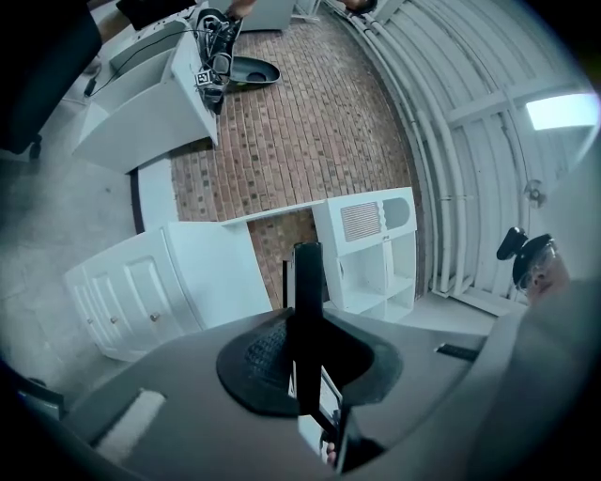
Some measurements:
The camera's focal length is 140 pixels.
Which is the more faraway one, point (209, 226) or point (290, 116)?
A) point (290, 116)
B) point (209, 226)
A
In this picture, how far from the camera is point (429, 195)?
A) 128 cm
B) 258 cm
A
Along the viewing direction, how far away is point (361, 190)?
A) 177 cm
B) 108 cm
B
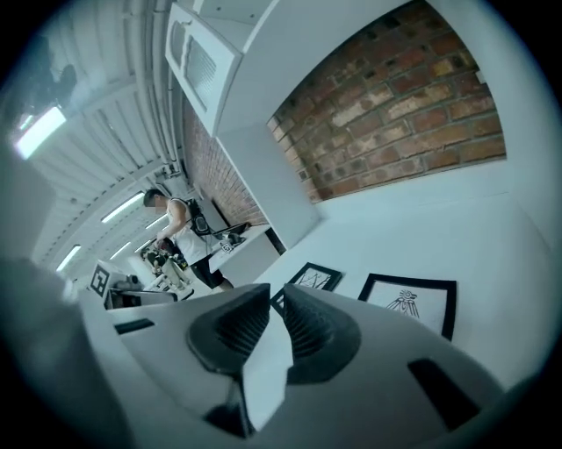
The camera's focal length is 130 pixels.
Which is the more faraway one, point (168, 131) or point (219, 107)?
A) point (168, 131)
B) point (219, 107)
A
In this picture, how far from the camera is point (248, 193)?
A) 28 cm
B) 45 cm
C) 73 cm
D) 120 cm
D
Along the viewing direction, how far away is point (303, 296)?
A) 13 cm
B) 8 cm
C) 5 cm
B
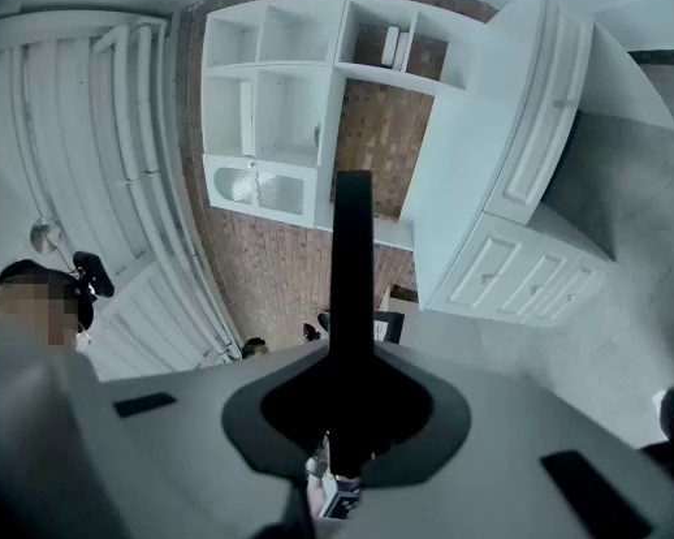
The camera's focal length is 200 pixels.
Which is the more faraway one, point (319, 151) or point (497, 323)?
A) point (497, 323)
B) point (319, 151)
A
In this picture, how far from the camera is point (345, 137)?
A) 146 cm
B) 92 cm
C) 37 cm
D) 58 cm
B
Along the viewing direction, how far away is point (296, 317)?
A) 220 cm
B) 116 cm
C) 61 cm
A
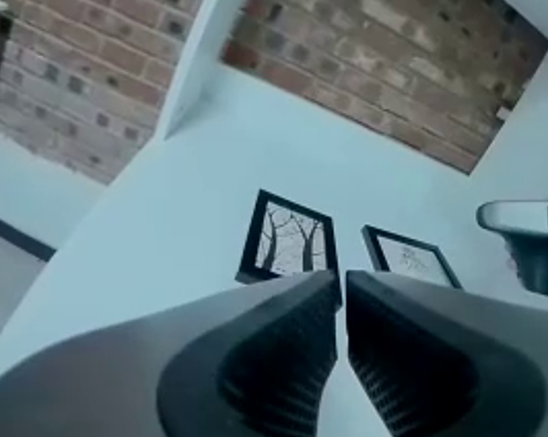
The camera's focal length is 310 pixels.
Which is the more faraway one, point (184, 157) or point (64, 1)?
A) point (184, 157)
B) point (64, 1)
B
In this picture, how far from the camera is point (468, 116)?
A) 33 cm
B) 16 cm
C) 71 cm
C
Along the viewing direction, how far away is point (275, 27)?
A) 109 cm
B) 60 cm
B
